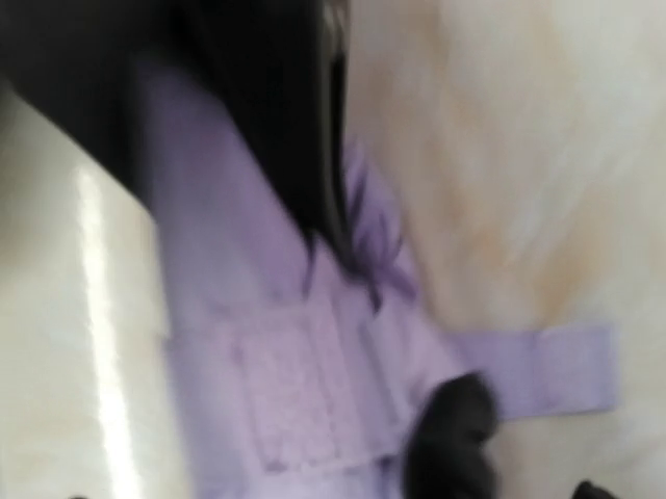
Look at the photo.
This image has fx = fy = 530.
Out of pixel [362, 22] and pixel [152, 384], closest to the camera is pixel [152, 384].
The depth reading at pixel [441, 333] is 174 mm.
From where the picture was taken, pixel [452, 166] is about 190 mm away.
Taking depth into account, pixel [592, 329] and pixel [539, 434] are 43 mm apart.
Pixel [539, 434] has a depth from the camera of 167 mm.
